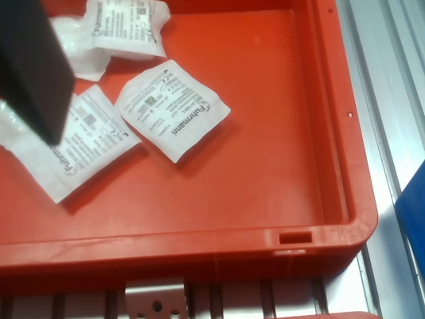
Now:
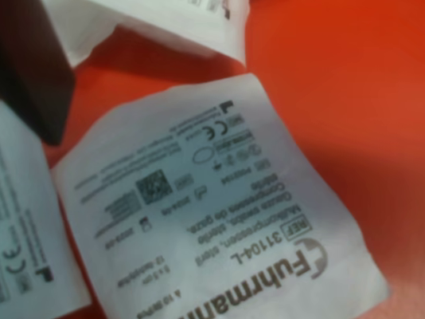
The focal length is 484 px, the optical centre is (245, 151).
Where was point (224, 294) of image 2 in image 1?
[182, 122]
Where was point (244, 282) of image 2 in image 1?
[187, 117]
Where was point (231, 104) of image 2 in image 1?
[167, 70]
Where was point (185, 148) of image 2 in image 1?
[156, 87]
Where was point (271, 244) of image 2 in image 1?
[192, 105]
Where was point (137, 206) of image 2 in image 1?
[147, 108]
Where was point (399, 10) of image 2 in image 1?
[220, 23]
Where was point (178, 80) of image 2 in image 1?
[142, 71]
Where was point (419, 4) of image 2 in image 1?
[227, 19]
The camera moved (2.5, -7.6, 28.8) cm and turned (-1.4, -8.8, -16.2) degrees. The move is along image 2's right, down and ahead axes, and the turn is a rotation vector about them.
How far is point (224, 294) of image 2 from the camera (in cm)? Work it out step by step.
Match in image 1: (182, 122)
Lens distortion: small
With the camera's turn undone = (182, 122) rotated by (1.4, 8.8, 16.2) degrees = (268, 105)
Disparity in y = 105 - 294 = -189 px
Pixels from centre = 105 - 151 = -46 px
Depth = (focal length × move down - pixels from centre × move ahead) / disparity = (484 × (-7.6) - (-46) × 28.8) / (-189) = (-3678.4 - (-1324.8)) / (-189) = -2353.6 / (-189) = 12.5 cm
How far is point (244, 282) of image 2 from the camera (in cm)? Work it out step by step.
Match in image 1: (187, 117)
Lens distortion: small
With the camera's turn undone = (187, 117) rotated by (1.4, 8.8, 16.2) degrees = (274, 101)
Disparity in y = 101 - 282 = -181 px
Pixels from centre = 101 - 151 = -50 px
Depth = (focal length × move down - pixels from centre × move ahead) / disparity = (484 × (-7.6) - (-50) × 28.8) / (-181) = (-3678.4 - (-1440)) / (-181) = -2238.4 / (-181) = 12.4 cm
